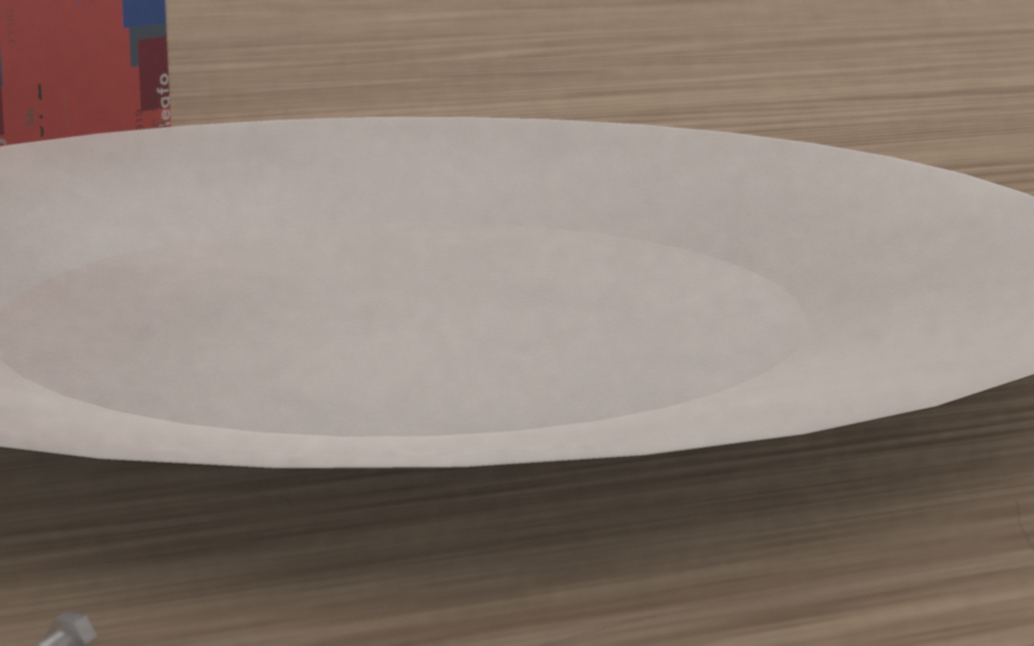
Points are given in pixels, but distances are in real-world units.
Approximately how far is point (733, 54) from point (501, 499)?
0.465 meters

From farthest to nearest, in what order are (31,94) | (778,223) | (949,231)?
(31,94) → (778,223) → (949,231)

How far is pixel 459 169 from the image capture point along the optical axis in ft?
1.469

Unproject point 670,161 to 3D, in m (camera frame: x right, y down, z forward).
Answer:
(0.034, -0.036, 0.443)

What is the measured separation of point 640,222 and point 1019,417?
0.409 feet

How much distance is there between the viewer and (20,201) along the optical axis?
409 millimetres

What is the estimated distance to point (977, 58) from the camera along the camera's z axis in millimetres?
709

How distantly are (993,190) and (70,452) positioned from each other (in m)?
0.217

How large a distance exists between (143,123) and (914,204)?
0.753 ft

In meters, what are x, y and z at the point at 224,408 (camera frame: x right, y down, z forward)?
(-0.044, 0.013, 0.301)

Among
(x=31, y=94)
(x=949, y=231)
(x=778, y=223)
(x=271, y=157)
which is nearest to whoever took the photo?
(x=949, y=231)

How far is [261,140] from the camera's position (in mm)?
457

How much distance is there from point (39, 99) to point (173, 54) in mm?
210

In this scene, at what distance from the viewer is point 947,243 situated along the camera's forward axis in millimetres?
370

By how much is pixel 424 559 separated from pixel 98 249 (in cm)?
16.6

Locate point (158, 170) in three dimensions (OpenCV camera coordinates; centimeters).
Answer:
(-7.8, -3.3, 43.7)

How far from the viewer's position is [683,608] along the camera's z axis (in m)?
0.240

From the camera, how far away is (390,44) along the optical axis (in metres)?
0.741

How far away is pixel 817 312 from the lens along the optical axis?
1.161 feet

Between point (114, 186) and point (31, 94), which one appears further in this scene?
point (31, 94)

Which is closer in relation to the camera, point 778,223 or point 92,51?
point 778,223

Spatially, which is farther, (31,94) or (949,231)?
(31,94)

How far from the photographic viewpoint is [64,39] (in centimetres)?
51.0
